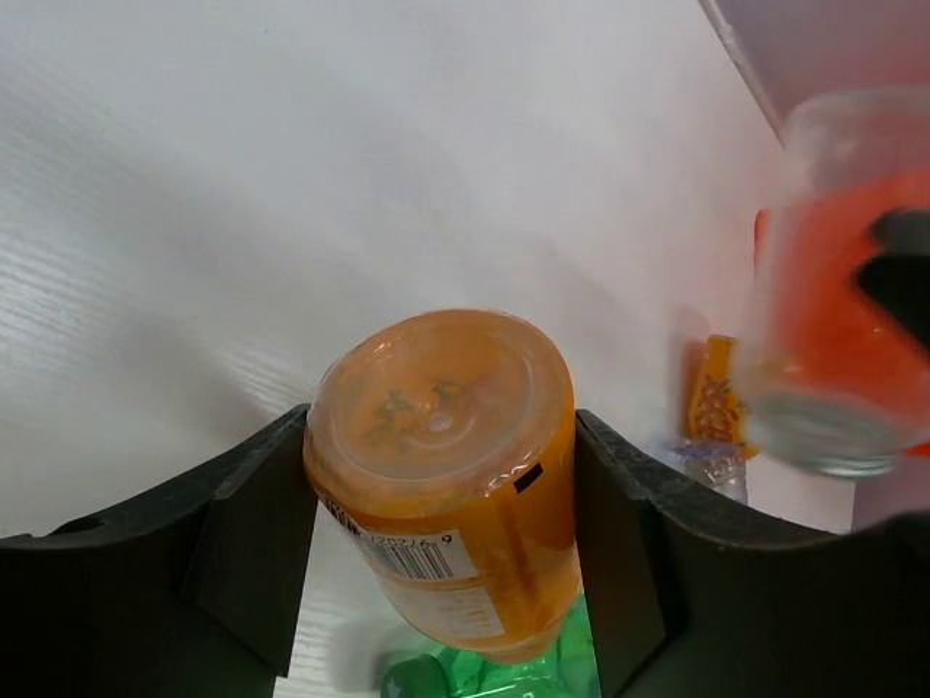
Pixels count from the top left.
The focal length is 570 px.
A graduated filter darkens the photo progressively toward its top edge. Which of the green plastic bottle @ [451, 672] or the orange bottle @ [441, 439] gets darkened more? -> the orange bottle
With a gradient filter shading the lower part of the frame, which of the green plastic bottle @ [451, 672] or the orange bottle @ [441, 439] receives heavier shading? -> the green plastic bottle
